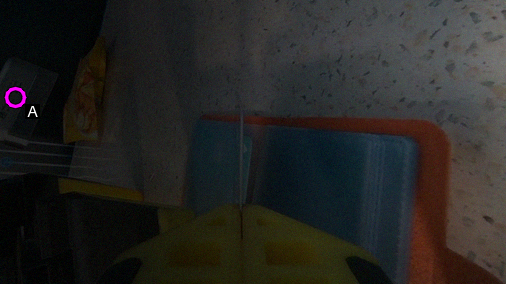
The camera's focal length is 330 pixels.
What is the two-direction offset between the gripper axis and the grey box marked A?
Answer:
Left by 11.3 centimeters and up by 0.1 centimeters
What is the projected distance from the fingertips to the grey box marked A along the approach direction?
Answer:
About 7.8 centimeters
